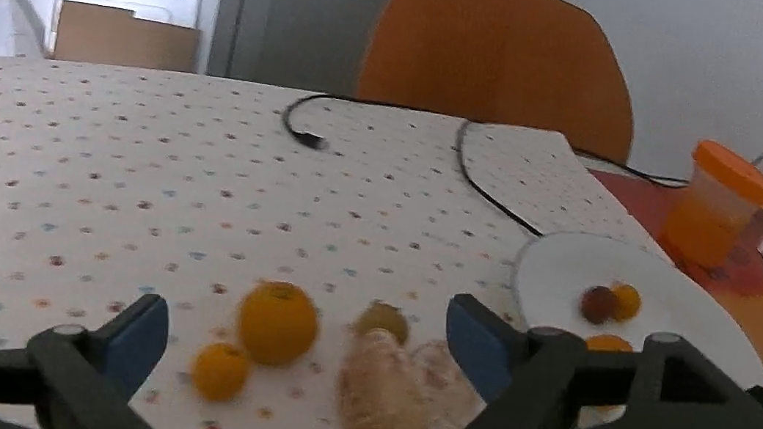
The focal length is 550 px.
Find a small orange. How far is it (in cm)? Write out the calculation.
Position in the image: (276, 314)
Endpoints: (278, 281), (278, 365)
Span in the image = 365 - 281 = 84 px
True span ~ 4.0 cm
Distance = focal length * true span / span in the image = 550 * 4.0 / 84 = 26.2 cm
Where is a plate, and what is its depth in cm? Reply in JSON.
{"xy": [554, 271], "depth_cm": 33.2}
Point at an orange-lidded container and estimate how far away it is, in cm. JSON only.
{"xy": [728, 188], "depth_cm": 41.9}
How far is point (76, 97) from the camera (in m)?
0.433
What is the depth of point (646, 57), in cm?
107.7
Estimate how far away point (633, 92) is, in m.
1.117
